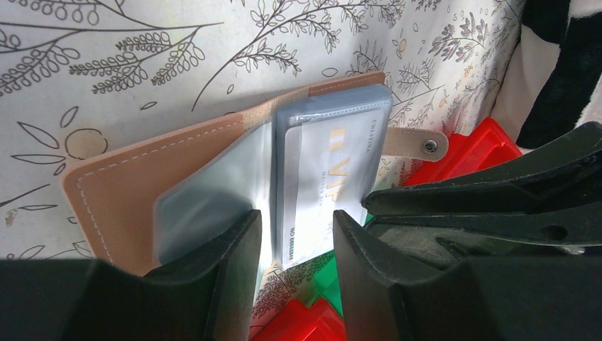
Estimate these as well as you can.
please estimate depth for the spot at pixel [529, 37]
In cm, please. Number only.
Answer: 31.0
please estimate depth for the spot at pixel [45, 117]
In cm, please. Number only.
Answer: 8.0
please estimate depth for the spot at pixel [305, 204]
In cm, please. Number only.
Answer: 15.4
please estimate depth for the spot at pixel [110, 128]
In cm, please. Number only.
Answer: 9.2
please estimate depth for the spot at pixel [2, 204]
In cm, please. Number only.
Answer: 8.2
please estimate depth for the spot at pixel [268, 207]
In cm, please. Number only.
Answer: 15.3
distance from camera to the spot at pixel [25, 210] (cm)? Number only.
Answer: 8.6
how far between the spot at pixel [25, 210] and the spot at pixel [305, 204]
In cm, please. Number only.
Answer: 10.5
